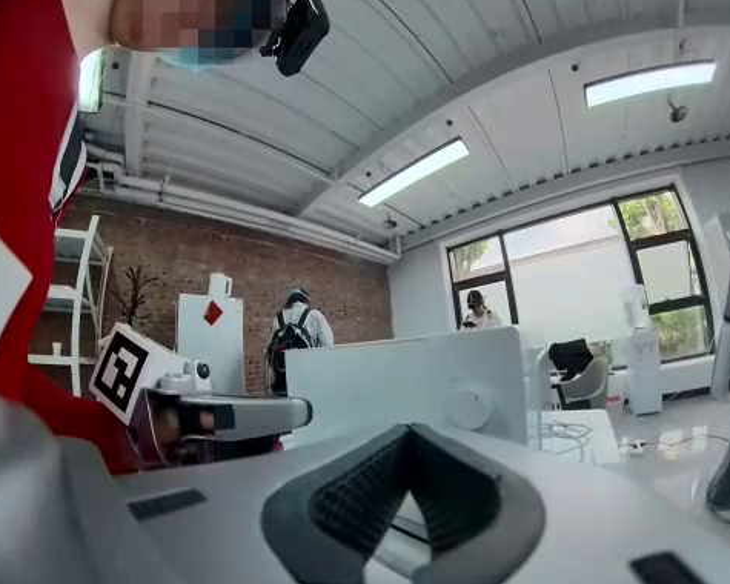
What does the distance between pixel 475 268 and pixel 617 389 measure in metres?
2.424

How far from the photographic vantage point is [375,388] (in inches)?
10.53

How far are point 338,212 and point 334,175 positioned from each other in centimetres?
81.6

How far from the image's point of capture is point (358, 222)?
3380mm

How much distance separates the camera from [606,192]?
1.803 m

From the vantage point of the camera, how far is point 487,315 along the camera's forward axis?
1.978 metres

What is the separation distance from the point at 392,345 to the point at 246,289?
104.88 inches

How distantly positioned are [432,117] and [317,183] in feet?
4.817

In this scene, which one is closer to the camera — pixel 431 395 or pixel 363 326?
pixel 431 395

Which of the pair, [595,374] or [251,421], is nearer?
[251,421]

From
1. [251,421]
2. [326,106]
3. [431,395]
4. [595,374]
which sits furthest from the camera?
[326,106]

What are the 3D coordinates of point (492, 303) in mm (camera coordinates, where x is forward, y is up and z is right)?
(2963, -147, 1798)

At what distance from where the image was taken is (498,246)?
2.996 metres

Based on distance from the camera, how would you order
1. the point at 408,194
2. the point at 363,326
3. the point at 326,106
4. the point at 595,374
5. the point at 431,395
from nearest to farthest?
1. the point at 431,395
2. the point at 595,374
3. the point at 326,106
4. the point at 408,194
5. the point at 363,326

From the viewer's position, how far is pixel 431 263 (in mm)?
3537

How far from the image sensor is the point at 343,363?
1.023ft

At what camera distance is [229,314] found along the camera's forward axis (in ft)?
5.939

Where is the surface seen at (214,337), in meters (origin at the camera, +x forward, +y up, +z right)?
(1.689, -0.330, -1.182)

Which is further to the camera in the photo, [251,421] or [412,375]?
[412,375]

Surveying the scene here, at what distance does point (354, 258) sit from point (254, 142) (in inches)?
86.32

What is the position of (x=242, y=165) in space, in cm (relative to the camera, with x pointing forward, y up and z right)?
(216.2, 127.9, -127.6)

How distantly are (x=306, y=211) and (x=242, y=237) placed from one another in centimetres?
80.9

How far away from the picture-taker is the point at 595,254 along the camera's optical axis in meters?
2.019
